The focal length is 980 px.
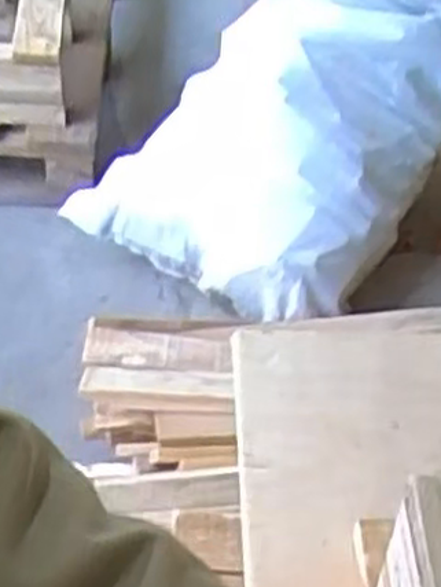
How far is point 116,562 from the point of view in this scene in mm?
263

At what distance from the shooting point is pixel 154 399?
3.838ft

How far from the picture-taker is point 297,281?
1485 mm

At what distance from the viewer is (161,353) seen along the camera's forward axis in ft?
4.153

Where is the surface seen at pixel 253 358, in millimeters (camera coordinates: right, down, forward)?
(22, 43, 649)

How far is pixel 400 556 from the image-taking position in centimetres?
43.6

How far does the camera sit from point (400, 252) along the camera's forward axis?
1861 mm

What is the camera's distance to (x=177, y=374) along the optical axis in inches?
47.18

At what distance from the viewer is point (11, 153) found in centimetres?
180.6

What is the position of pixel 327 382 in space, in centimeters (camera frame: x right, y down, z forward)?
(6.9, 5.8, 62.8)

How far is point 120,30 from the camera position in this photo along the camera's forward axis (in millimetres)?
2447

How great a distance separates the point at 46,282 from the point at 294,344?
3.731 feet

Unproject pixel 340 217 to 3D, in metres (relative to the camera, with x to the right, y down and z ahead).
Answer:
(0.184, -0.113, 1.528)
